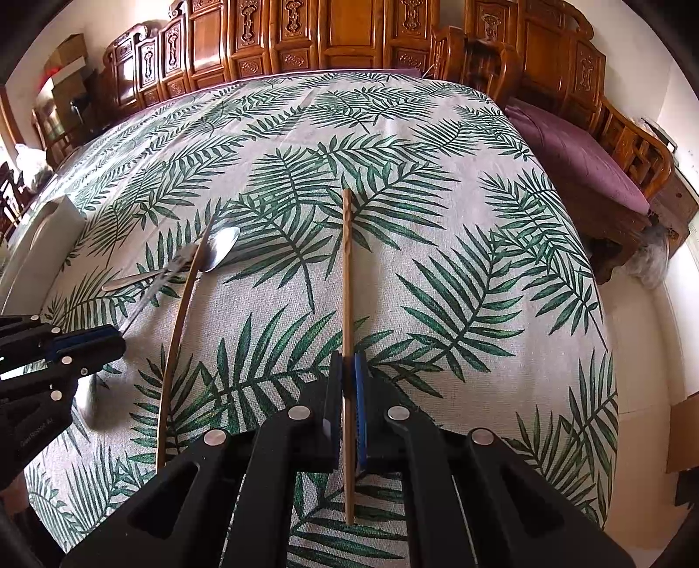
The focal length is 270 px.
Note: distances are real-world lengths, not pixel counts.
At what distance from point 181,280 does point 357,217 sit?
0.131 meters

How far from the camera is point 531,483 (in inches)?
1.77

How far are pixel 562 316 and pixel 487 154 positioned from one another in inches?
7.58

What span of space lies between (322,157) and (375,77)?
320mm

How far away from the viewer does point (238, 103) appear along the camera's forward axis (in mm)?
344

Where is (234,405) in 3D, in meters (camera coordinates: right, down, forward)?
(-0.057, 0.056, 0.120)

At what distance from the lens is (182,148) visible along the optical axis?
0.270m

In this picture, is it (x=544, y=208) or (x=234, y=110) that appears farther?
(x=234, y=110)

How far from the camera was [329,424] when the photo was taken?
0.256 ft

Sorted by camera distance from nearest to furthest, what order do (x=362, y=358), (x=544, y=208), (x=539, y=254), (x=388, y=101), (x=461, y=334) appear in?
(x=362, y=358)
(x=461, y=334)
(x=539, y=254)
(x=544, y=208)
(x=388, y=101)

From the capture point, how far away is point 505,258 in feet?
0.534

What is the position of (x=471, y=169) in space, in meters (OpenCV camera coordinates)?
(0.117, -0.119, 0.216)

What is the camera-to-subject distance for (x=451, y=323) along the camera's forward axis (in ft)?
0.458

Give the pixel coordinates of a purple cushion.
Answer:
(581,153)

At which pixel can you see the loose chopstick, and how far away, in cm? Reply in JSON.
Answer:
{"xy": [179, 331], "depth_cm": 14.0}

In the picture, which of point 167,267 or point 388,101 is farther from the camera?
point 388,101

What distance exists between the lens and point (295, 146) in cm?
23.8

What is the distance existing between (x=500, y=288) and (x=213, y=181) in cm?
25.5

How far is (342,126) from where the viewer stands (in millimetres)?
260
